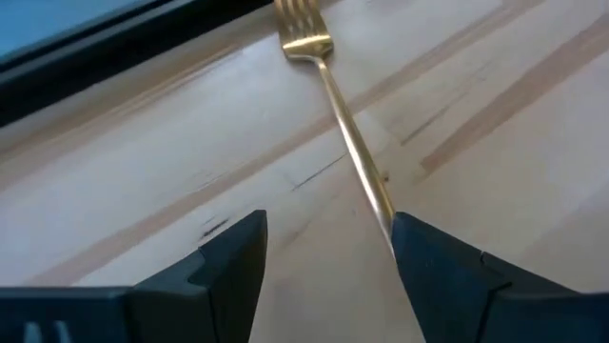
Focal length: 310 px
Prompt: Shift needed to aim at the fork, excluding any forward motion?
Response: left 1.0 cm, up 6.5 cm

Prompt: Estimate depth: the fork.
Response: about 15.8 cm

